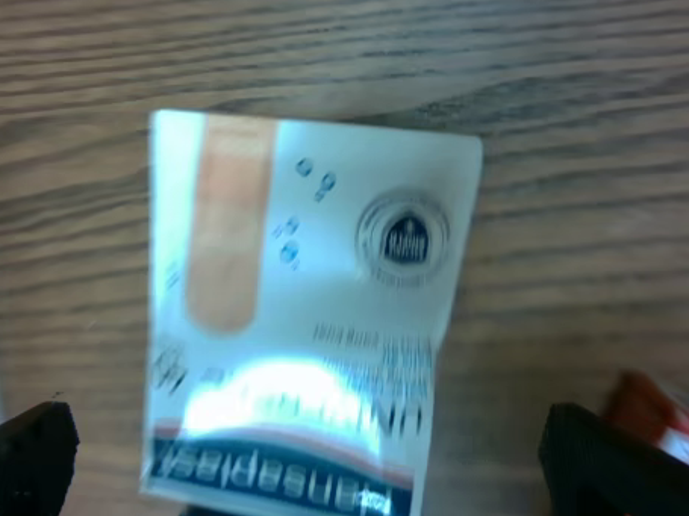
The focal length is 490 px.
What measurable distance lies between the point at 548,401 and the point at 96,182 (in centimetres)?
16.5

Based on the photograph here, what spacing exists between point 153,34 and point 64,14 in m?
0.031

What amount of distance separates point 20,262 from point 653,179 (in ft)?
0.680

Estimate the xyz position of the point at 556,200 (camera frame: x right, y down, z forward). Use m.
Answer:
(0.062, -0.017, 0.149)

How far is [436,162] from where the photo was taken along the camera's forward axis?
14.5 cm

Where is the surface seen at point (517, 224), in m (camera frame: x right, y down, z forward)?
(0.051, -0.010, 0.151)

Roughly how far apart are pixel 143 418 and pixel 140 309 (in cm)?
4.2

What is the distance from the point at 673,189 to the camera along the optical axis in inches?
5.74

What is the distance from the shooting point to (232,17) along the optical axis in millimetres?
145

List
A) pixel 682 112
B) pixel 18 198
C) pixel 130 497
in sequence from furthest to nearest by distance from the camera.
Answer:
pixel 130 497 → pixel 18 198 → pixel 682 112

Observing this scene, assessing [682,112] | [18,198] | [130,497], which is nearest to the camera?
[682,112]

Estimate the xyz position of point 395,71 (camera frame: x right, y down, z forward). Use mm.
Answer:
(15, -55, 145)

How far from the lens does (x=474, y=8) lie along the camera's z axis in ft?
0.459

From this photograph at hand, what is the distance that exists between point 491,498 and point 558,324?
2.54 inches

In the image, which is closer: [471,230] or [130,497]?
[471,230]

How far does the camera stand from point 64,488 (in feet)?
0.291

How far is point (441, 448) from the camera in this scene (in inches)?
6.65

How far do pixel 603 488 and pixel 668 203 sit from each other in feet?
0.322

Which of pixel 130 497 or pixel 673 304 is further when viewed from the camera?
pixel 130 497

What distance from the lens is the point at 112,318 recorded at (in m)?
0.169

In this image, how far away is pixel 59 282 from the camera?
6.63 inches

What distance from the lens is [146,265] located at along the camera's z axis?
0.164 meters

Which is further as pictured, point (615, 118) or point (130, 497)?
point (130, 497)
